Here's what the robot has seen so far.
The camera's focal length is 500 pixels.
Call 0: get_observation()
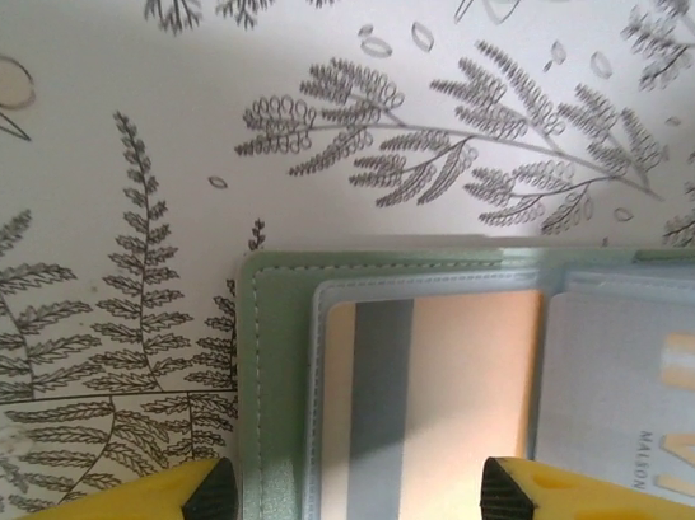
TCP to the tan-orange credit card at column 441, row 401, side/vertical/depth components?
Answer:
Right: 1.9 cm, then up: 0.3 cm, then forward: 2.1 cm
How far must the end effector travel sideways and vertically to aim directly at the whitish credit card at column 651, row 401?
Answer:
Right: 6.4 cm, then up: 0.6 cm
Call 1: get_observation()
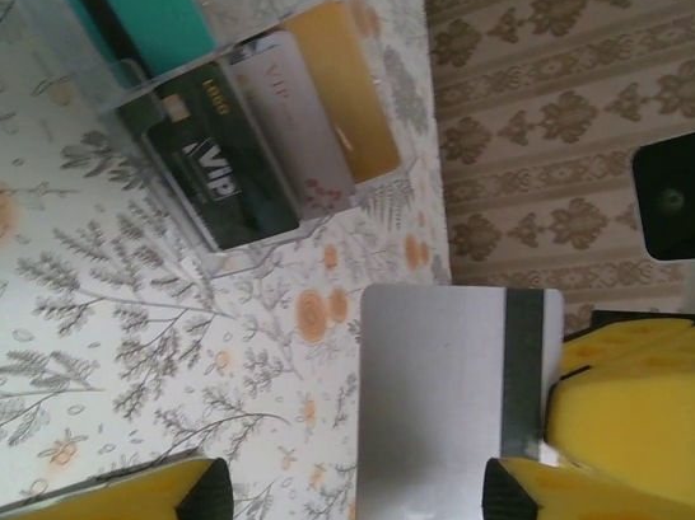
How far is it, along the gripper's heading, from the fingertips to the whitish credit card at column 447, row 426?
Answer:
1.6 cm
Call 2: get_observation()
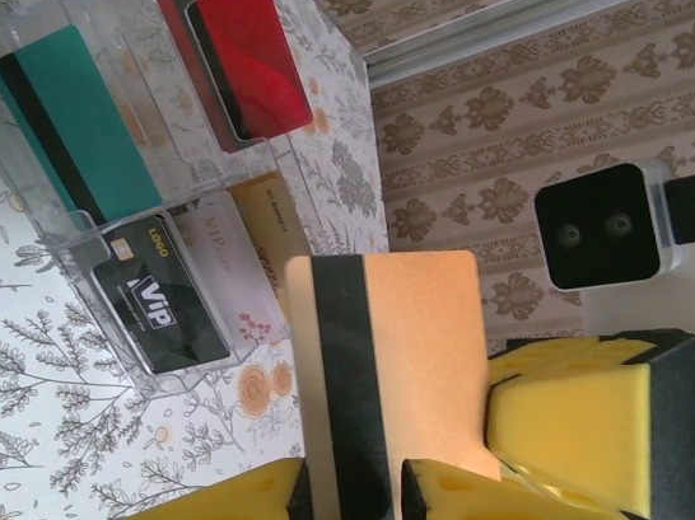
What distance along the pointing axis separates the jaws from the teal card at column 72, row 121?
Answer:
17.9 cm
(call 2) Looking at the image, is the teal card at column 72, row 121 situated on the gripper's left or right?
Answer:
Left
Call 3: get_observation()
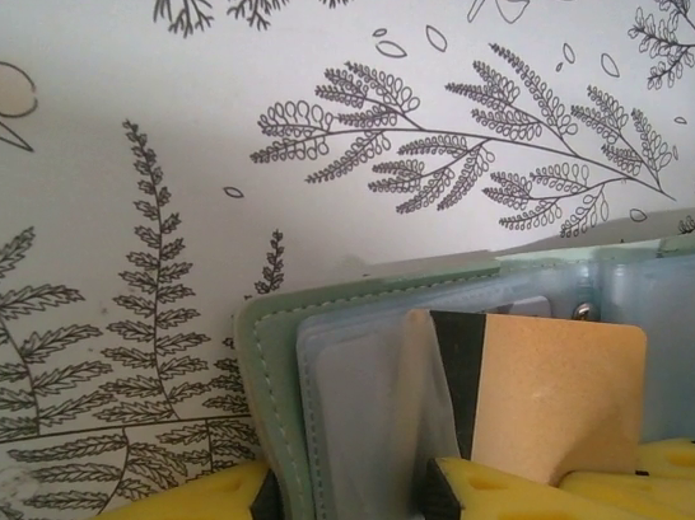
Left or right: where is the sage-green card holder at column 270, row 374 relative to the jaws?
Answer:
Left
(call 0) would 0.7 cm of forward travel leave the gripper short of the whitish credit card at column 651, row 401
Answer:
Yes
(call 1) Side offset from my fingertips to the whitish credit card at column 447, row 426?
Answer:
Right: 1.9 cm
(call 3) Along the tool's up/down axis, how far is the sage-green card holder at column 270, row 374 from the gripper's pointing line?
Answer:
Up: 2.2 cm
